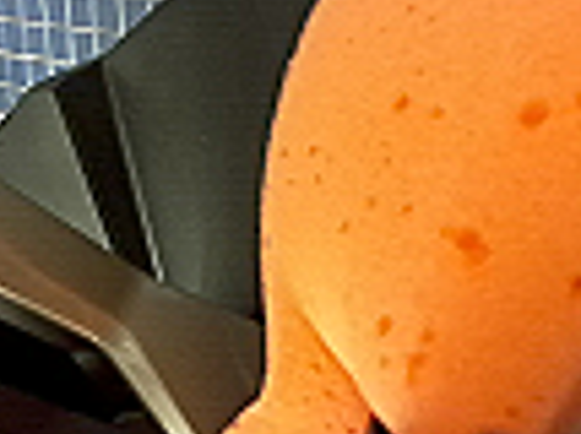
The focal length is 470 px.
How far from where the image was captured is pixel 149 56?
15.16 inches

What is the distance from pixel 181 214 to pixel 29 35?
0.601 meters

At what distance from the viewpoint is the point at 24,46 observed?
0.813 metres

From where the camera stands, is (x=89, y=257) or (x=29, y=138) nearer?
(x=89, y=257)

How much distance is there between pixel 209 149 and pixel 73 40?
1.718ft

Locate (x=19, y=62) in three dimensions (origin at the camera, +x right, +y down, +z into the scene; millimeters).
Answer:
(-445, -256, 831)

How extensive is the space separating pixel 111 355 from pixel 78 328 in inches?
0.69

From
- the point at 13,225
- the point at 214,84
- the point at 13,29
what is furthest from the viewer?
the point at 13,29

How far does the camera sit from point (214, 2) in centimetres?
34.2

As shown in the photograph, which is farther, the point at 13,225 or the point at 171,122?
the point at 171,122

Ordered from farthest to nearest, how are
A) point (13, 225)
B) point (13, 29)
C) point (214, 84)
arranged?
point (13, 29), point (214, 84), point (13, 225)

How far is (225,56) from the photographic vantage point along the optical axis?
34.1 cm

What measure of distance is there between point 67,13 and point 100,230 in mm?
504

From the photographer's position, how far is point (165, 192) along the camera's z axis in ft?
1.271

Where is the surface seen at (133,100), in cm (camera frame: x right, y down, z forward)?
(-12.7, -9.5, 40.0)

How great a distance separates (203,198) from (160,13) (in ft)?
0.481

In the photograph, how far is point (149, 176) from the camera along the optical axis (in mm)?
396

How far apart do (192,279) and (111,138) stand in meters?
0.135

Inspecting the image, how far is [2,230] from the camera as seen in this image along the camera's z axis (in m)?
0.173

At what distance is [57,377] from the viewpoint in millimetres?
205

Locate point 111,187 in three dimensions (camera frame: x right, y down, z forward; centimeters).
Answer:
(-14.2, -2.4, 39.6)

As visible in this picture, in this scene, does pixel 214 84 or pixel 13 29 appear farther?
pixel 13 29

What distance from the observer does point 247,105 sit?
1.094ft
